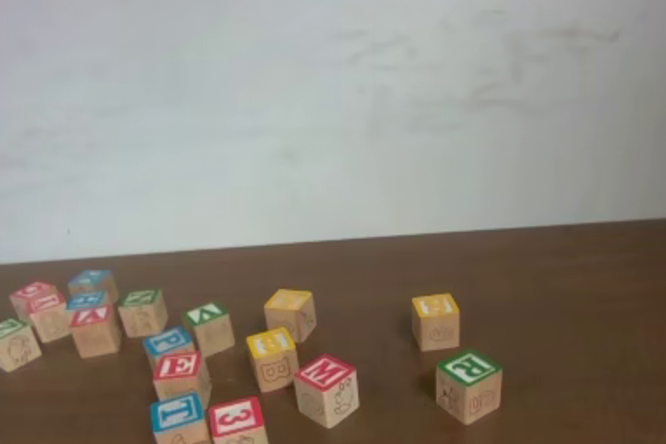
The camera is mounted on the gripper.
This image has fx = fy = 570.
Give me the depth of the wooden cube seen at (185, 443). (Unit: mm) 338 millimetres.
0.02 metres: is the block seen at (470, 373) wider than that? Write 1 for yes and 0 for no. 1
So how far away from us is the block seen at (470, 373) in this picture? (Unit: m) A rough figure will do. 0.35 metres.
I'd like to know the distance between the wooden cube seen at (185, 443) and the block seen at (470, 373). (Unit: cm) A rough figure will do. 18 centimetres.
